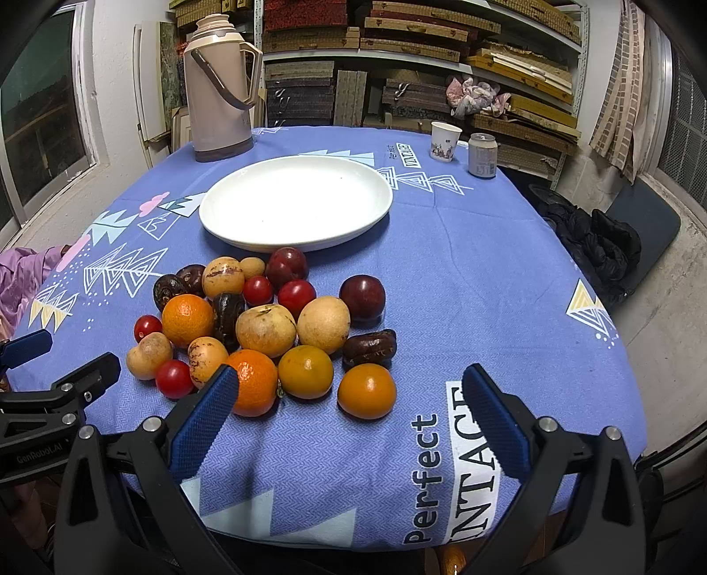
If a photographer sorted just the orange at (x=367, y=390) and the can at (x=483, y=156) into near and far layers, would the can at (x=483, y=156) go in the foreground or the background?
The background
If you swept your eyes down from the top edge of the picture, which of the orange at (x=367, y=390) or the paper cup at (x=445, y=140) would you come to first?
The paper cup
